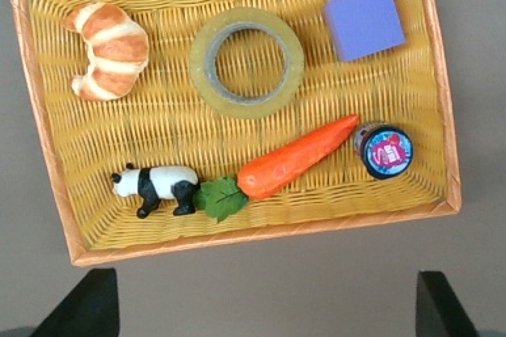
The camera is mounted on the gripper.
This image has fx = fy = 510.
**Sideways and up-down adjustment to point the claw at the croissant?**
left by 0.17 metres and up by 0.10 metres

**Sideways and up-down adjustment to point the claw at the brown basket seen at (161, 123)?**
left by 0.14 metres and up by 0.01 metres

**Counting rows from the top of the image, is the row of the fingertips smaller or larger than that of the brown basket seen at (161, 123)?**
larger

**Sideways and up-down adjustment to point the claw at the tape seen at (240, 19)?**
left by 0.05 metres and up by 0.12 metres

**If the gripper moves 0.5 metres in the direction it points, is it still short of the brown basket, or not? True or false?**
false

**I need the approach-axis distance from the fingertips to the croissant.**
about 0.34 metres

